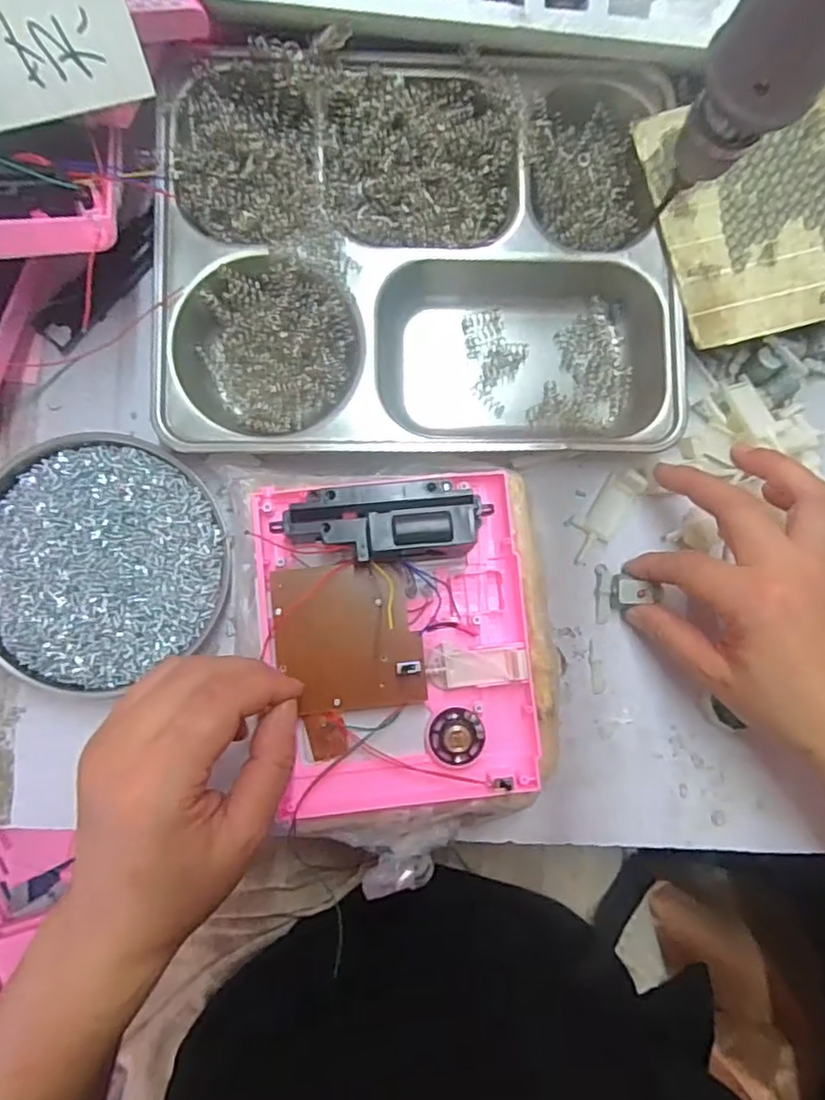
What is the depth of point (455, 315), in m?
0.337
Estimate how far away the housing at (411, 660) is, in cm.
31.6
